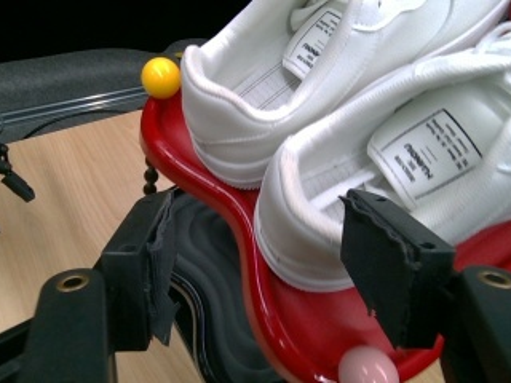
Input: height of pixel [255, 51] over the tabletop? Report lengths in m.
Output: 0.389 m
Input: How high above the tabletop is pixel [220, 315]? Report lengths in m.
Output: 0.105 m
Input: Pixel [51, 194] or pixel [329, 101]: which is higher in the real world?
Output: Pixel [329, 101]
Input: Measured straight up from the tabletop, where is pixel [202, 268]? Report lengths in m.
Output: 0.107 m
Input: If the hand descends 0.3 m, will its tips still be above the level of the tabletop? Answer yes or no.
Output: Yes
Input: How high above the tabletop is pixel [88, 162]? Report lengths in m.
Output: 0.000 m
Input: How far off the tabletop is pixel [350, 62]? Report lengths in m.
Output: 0.429 m
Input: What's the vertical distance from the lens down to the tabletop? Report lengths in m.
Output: 0.527 m
